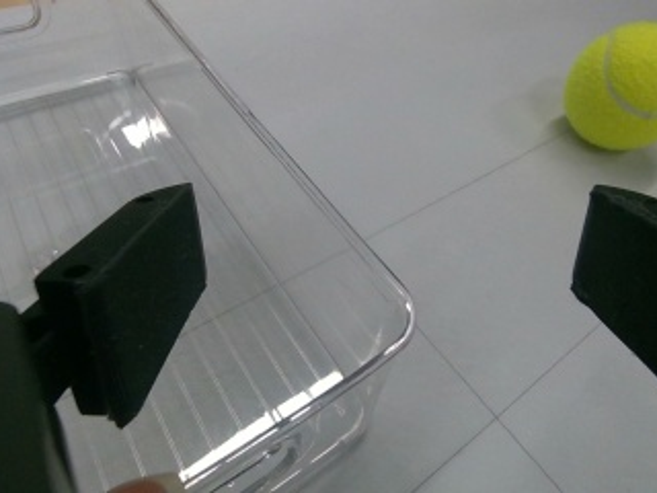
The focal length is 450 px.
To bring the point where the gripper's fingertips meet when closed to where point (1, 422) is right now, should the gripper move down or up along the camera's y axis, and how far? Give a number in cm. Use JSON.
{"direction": "down", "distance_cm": 2.4}

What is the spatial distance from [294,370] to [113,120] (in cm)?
17.5

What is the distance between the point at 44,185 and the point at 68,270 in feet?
0.584

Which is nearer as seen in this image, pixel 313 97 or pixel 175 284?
pixel 175 284

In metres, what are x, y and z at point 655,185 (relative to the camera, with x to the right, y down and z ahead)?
(0.186, -0.034, 0.238)

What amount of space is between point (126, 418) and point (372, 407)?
0.333 ft

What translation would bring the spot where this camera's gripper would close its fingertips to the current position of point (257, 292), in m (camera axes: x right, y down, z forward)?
(-0.041, 0.023, 0.078)

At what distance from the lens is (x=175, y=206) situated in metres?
0.090

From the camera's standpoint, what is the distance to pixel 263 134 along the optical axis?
134mm

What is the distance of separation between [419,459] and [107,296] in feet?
0.395

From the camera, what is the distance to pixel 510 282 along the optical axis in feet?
0.636

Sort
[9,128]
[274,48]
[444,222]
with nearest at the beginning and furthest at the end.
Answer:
[444,222], [9,128], [274,48]

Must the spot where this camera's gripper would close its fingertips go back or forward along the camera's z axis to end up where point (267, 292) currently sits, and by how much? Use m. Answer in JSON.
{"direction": "forward", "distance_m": 0.079}

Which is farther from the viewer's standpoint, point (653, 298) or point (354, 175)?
point (354, 175)

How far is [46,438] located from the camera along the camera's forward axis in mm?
49

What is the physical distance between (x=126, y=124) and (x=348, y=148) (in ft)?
0.394

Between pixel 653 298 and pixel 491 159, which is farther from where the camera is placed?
pixel 491 159

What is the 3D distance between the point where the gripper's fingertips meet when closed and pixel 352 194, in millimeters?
118

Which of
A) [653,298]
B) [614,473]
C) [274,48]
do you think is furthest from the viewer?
[274,48]

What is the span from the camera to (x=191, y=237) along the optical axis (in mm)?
97

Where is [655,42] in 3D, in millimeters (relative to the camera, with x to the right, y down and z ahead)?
(163, -102, 209)

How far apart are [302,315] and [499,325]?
0.081m

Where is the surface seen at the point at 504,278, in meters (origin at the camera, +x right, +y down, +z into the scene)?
(0.079, 0.014, 0.195)

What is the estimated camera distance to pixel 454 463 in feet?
0.483

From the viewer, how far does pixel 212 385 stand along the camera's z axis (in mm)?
161

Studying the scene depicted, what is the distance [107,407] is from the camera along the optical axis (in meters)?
0.072

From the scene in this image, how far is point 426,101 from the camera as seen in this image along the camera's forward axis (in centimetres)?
27.6
